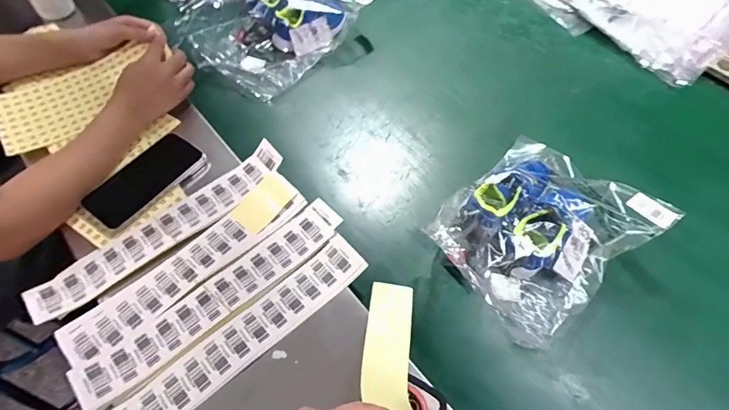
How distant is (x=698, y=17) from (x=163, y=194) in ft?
3.180

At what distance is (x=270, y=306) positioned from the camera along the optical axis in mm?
489

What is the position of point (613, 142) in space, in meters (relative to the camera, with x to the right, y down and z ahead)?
(0.426, -0.108, 0.703)

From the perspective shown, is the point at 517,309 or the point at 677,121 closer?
the point at 517,309

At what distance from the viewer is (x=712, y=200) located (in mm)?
645

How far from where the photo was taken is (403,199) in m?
0.612

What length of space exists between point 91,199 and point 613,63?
0.905 metres

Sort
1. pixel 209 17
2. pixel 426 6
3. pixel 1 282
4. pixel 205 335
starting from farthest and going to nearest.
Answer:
pixel 426 6, pixel 209 17, pixel 1 282, pixel 205 335

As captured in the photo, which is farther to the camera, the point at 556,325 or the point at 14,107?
the point at 14,107

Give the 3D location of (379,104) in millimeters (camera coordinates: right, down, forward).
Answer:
(27, -173, 704)

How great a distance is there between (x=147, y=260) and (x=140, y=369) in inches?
5.14

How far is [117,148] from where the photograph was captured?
22.96 inches

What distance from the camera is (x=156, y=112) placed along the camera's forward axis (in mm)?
613

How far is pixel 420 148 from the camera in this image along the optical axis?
66.4cm

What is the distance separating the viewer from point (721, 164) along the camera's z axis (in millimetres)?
676

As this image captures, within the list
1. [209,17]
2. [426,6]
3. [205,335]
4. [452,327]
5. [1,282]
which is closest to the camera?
[205,335]

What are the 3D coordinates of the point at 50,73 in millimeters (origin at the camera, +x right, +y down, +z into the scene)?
(-522, -219, 683)

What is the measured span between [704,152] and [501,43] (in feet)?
1.293

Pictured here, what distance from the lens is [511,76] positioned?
771mm

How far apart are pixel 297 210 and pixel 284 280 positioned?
9.5 cm

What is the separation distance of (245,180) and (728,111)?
81.7 centimetres

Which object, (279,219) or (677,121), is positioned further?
(677,121)

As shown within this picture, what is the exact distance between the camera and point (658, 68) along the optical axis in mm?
751
